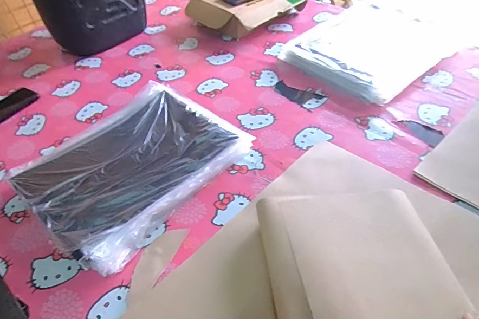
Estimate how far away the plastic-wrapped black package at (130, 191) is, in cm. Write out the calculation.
Edge pixels: (56, 245), (203, 107)
True size ~ 41.1 cm
Apparent size = sqrt((203 - 56)**2 + (245 - 107)**2) = 202 px
Focal length ~ 320 px
Depth = focal length * true size / apparent size = 320 * 41.1 / 202 = 65.1 cm
